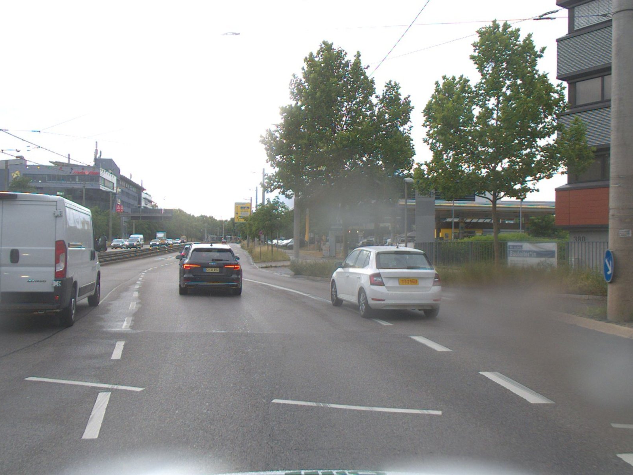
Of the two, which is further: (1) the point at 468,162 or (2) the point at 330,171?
(2) the point at 330,171

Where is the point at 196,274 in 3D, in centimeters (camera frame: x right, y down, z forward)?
(-321, 93, 1701)

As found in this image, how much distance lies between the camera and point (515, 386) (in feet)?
23.1

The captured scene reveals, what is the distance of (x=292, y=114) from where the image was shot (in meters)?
30.5

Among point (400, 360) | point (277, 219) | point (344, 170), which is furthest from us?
point (277, 219)

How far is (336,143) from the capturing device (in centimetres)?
2839

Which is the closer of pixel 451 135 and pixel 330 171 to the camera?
pixel 451 135

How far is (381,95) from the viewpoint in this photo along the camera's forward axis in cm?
3087

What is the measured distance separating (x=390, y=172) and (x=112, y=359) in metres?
23.5

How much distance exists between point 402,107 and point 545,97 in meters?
10.2

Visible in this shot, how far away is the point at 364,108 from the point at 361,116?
47 centimetres

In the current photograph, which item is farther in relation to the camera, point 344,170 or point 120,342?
point 344,170

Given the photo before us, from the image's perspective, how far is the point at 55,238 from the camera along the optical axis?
396 inches

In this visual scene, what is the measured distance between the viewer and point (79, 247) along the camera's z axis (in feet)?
38.4

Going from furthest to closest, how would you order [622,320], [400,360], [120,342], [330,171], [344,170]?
[330,171] > [344,170] > [622,320] > [120,342] > [400,360]

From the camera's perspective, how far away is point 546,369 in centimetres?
802

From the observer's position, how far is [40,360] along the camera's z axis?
27.2 ft

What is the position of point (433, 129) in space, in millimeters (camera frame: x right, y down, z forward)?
(3952, -3502, 21746)

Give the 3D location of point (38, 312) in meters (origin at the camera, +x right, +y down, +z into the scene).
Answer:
(-4.36, 1.12, 9.91)

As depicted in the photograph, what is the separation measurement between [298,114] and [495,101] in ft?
36.5

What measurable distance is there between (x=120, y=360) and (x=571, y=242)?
22165 millimetres

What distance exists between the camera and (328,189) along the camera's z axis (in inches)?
1156

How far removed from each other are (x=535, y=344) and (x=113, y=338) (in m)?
6.66
